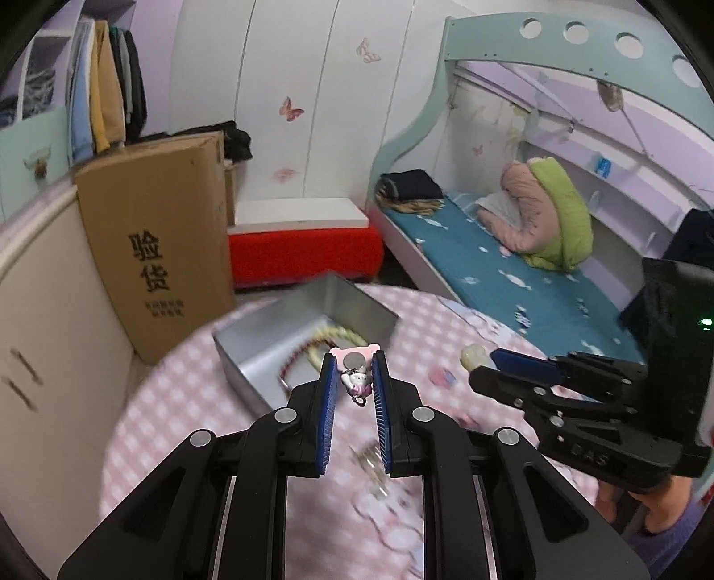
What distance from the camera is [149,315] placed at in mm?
790

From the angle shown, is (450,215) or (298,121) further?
(450,215)

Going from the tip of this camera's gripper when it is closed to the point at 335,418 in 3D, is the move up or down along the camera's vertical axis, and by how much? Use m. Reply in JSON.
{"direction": "down", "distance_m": 0.076}

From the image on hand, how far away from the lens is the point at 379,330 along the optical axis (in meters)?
0.276

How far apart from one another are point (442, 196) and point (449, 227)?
19.5 cm

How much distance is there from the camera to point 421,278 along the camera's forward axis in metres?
1.154

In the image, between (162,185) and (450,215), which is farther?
(450,215)

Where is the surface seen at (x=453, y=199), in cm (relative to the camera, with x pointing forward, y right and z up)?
(167.9, 67.3, 65.1)

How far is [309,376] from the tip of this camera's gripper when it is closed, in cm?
14.4

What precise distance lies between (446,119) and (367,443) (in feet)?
5.707

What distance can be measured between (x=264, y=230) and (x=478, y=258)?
97.0 centimetres

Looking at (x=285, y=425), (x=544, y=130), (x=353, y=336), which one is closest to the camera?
(x=285, y=425)

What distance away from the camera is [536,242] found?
116.6 centimetres

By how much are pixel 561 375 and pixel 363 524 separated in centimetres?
18.3

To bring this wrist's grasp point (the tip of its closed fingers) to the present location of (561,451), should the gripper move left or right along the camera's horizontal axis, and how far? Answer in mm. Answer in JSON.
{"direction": "right", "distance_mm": 91}

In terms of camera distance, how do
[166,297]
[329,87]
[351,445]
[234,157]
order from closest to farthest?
[351,445] < [166,297] < [234,157] < [329,87]

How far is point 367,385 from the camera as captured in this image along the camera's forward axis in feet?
0.393

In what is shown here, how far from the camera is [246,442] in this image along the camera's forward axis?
0.198 ft

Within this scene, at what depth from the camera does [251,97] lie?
99.9cm

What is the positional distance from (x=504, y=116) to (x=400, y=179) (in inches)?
40.39

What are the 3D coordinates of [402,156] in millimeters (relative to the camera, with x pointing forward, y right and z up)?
(1450, 295, 821)

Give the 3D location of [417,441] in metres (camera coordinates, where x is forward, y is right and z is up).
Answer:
(0.068, 0.018, -0.040)

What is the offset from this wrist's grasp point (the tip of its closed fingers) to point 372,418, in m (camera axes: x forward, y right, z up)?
(0.110, 0.019, -0.079)

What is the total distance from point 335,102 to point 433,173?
76.4 centimetres

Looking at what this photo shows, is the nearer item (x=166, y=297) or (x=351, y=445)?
(x=351, y=445)

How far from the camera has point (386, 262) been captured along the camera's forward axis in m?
1.648

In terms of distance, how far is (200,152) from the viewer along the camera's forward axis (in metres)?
0.545
